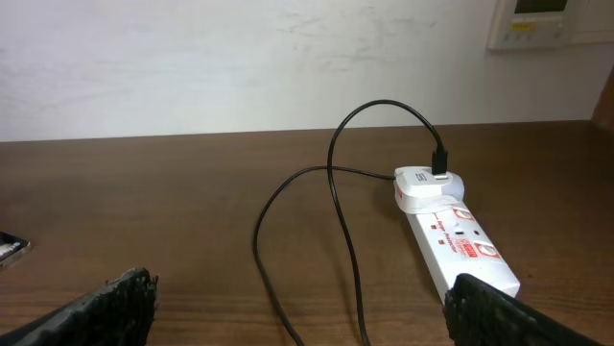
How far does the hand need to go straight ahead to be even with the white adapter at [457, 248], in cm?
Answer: 16.8 cm
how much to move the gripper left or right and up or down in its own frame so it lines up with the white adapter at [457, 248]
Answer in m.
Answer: 0.144 m to the right, 0.117 m down
